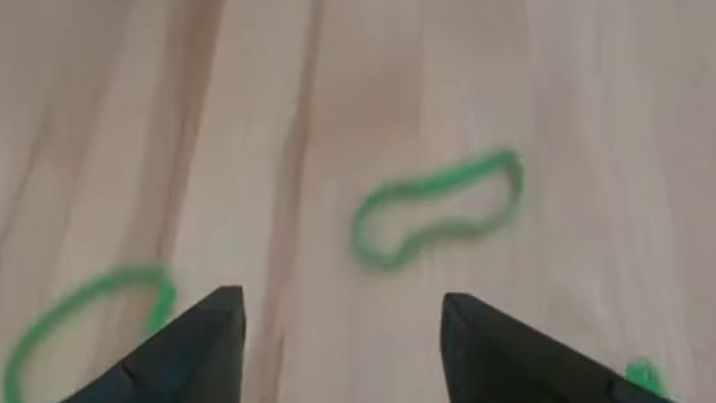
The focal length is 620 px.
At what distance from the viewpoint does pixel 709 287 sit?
23.2 cm

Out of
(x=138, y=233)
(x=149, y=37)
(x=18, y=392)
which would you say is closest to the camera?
(x=18, y=392)

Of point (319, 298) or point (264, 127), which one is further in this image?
point (264, 127)

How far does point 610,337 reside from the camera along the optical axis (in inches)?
8.80

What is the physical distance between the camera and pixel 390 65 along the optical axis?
0.275m

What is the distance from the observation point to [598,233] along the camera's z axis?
241 mm

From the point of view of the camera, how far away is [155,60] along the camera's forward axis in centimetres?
27.6

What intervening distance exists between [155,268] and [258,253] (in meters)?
0.041

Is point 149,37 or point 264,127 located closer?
point 264,127

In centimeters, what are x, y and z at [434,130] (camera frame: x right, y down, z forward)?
(3.0, -2.9, 26.0)

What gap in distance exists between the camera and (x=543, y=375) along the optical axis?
0.251ft

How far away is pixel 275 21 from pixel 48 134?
11.5 cm

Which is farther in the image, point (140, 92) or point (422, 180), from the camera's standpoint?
point (140, 92)

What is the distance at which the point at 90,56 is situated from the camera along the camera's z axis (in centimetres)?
27.7

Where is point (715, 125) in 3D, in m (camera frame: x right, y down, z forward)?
(0.141, -0.031, 0.262)

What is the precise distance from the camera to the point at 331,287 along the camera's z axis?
0.754 ft

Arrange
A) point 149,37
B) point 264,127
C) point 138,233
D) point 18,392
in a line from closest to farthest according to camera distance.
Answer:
1. point 18,392
2. point 138,233
3. point 264,127
4. point 149,37

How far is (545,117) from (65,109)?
20.7 centimetres

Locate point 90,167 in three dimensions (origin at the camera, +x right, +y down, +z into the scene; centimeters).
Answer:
(-11.4, -1.5, 25.1)

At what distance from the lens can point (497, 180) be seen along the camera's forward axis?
251 millimetres

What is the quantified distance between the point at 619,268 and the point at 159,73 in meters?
0.206

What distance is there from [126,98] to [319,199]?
0.101m

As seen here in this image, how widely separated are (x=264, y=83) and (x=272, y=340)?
115mm
